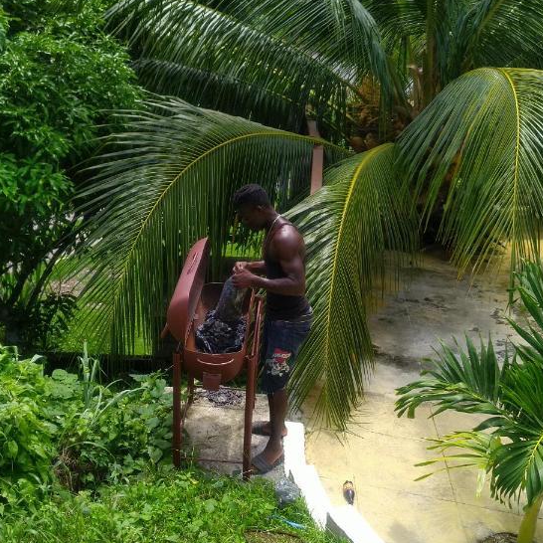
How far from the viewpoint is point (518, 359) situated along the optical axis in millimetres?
5516

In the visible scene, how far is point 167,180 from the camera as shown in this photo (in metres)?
5.15

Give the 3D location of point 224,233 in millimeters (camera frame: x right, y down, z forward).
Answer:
(-337, -270, 5680)

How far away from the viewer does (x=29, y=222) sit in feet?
17.7

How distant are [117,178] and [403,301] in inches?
118

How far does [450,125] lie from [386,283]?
2.48 m

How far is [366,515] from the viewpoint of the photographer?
4.35 meters

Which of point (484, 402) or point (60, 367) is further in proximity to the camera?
point (60, 367)

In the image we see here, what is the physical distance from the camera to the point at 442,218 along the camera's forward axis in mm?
7370

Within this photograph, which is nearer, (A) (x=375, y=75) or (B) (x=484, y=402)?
(B) (x=484, y=402)

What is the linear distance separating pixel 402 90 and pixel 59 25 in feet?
10.0

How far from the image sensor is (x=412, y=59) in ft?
24.3

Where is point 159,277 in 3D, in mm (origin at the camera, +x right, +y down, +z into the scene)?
(-719, 43, 5105)

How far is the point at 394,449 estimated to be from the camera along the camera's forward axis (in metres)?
4.98

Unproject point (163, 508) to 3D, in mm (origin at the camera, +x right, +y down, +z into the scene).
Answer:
(-472, 1038, 3437)

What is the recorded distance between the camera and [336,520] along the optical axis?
3.58 m

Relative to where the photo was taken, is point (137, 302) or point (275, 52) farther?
point (275, 52)

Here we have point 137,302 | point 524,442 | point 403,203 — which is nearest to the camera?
point 524,442

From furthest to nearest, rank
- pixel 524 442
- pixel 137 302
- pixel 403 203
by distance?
pixel 403 203 → pixel 137 302 → pixel 524 442

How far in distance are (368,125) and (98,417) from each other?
4.36 meters

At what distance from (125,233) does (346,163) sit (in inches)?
71.6

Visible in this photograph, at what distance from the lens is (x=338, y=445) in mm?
4974

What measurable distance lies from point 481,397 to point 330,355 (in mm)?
1052
